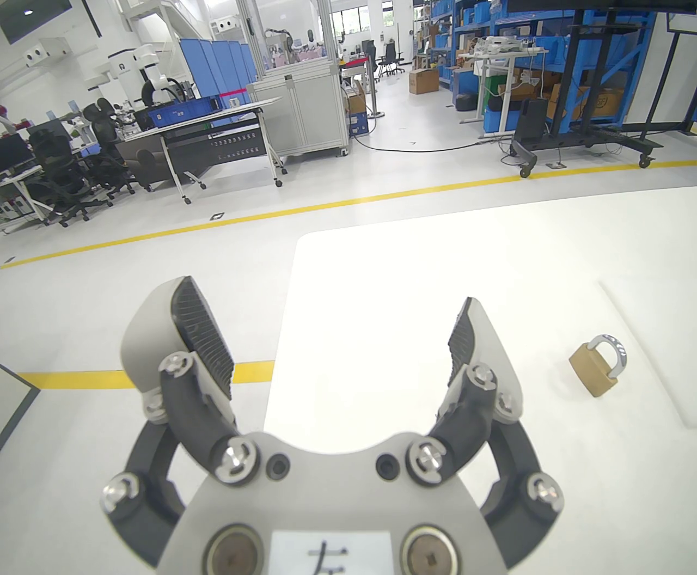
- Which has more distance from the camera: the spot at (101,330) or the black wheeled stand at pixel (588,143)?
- the black wheeled stand at pixel (588,143)
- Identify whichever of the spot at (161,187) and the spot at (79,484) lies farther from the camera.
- the spot at (161,187)
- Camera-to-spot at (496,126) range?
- approximately 2.80 meters
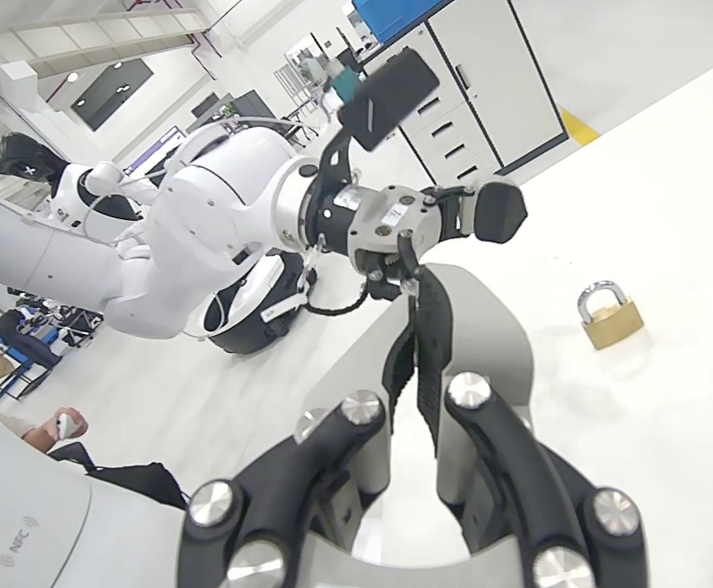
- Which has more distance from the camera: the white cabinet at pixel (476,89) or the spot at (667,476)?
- the white cabinet at pixel (476,89)
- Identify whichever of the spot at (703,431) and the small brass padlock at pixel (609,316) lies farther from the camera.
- the small brass padlock at pixel (609,316)
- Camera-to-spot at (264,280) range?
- approximately 2.30 meters
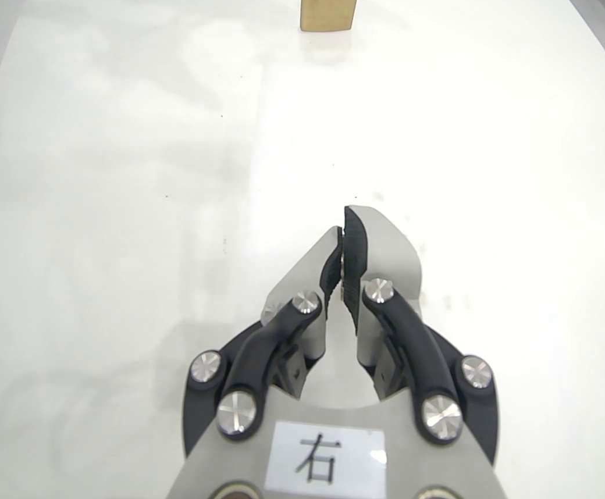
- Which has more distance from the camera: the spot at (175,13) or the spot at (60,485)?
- the spot at (175,13)
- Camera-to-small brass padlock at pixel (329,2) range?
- approximately 0.20 meters
